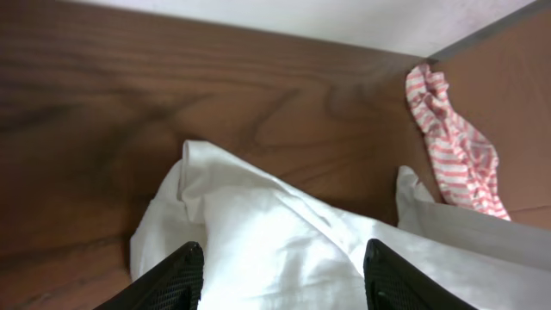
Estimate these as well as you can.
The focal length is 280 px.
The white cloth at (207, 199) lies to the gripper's left.
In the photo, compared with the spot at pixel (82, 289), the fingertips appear higher.
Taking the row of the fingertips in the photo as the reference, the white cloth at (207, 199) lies above it.
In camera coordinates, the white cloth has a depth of 15 cm.
